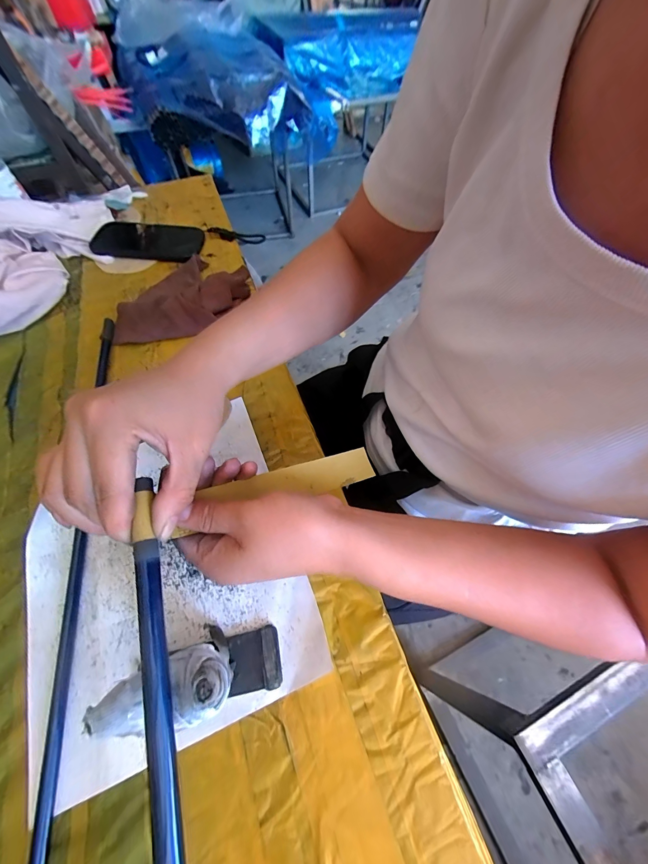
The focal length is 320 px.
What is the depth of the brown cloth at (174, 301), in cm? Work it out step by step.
Edge pixels: (118, 345), (243, 266)
Real span across the line of sight ~ 20.5 cm
Span in pixels = sqrt((243 - 118)**2 + (345 - 266)**2) = 148 px
Distance = focal length * real span / span in pixels = 320 * 20.5 / 148 = 44.3 cm
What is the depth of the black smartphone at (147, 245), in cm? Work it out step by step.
Edge pixels: (92, 238), (203, 246)
Real span across the line of sight ~ 18.3 cm
Span in pixels = sqrt((203 - 92)**2 + (246 - 238)**2) = 111 px
Distance = focal length * real span / span in pixels = 320 * 18.3 / 111 = 52.8 cm
